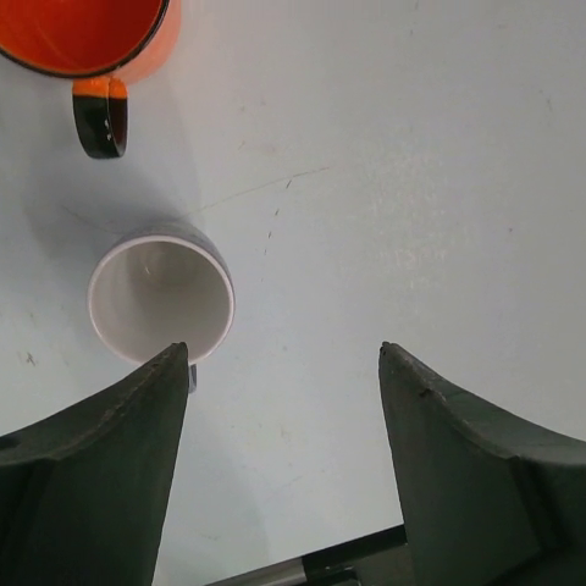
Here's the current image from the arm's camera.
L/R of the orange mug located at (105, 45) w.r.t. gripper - Left.
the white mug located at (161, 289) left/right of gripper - Left.
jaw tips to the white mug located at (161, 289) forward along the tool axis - 11.7 cm.
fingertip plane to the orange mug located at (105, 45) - 18.9 cm.
